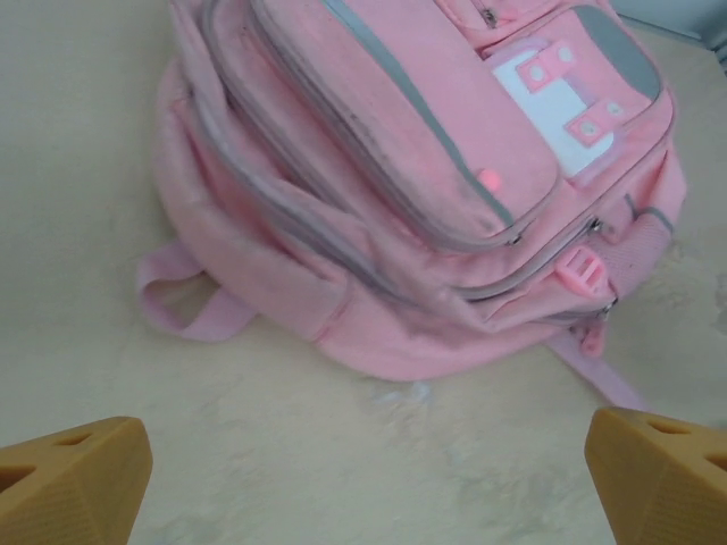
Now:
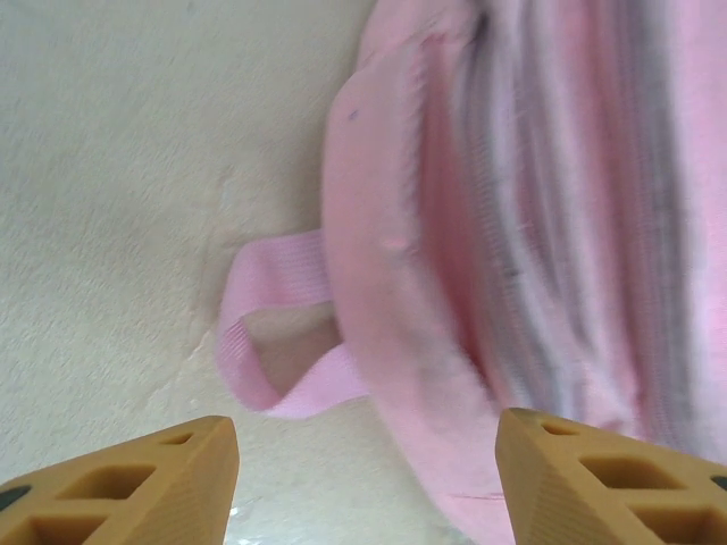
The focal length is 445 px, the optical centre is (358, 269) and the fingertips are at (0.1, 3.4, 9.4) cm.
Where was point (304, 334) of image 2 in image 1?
[196, 291]
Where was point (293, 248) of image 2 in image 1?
[167, 250]
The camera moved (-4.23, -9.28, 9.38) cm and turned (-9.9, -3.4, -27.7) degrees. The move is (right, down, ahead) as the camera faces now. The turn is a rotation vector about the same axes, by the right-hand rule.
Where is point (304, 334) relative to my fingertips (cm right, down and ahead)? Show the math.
Match in image 1: (196, 291)
Lens distortion: small
Corrected for the turn = (196, 291) rotated by (9.9, 3.4, 27.7) degrees = (248, 145)
Disparity in y = 145 − 334 = -189 px
Pixels from centre = 145 − 269 = -124 px
Depth = (focal length × move down − pixels from centre × move ahead) ÷ disparity = (445 × (-9.28) − (-124) × 9.38) ÷ (-189) = (-4129.6 − (-1163.12)) ÷ (-189) = -2966.48 ÷ (-189) = 15.7 cm
Right of the camera = (x − centre x) × depth ÷ focal length = (304 − 358) × 15.7 ÷ 445 = -1.9 cm
Down from the camera = (y − centre y) × depth ÷ focal length = (334 − 269) × 15.7 ÷ 445 = 2.3 cm
Offset = (right, down, depth) − fingertips = (-1.9, 2.3, 15.7) − (0.1, 3.4, 9.4) = (-2.0, -1.1, 6.3) cm
Between the fingers? no
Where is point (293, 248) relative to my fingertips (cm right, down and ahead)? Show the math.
Match in image 1: (167, 250)
Lens distortion: small
Corrected for the turn = (167, 250) rotated by (9.9, 3.4, 27.7) degrees = (239, 93)
Disparity in y = 93 − 248 = -155 px
Pixels from centre = 93 − 269 = -176 px
Depth = (focal length × move down − pixels from centre × move ahead) ÷ disparity = (445 × (-9.28) − (-176) × 9.38) ÷ (-155) = (-4129.6 − (-1650.88)) ÷ (-155) = -2478.72 ÷ (-155) = 16.0 cm
Right of the camera = (x − centre x) × depth ÷ focal length = (293 − 358) × 16.0 ÷ 445 = -2.3 cm
Down from the camera = (y − centre y) × depth ÷ focal length = (248 − 269) × 16.0 ÷ 445 = -0.8 cm
Offset = (right, down, depth) − fingertips = (-2.3, -0.8, 16.0) − (0.1, 3.4, 9.4) = (-2.4, -4.2, 6.6) cm
Between the fingers? no
